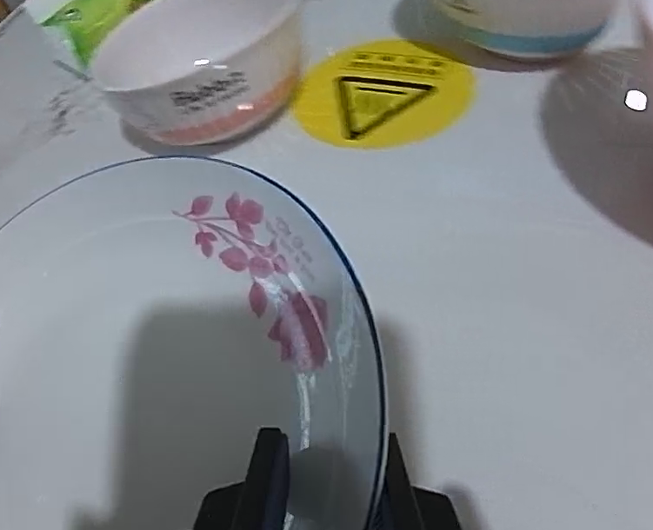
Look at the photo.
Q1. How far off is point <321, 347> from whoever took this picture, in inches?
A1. 5.3 inches

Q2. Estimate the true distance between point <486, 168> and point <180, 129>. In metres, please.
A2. 0.143 metres

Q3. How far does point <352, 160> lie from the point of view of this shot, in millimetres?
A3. 250 millimetres

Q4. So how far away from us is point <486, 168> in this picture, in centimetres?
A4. 22.9 centimetres

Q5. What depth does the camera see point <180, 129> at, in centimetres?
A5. 24.4 centimetres

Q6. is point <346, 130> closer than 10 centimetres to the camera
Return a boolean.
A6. false

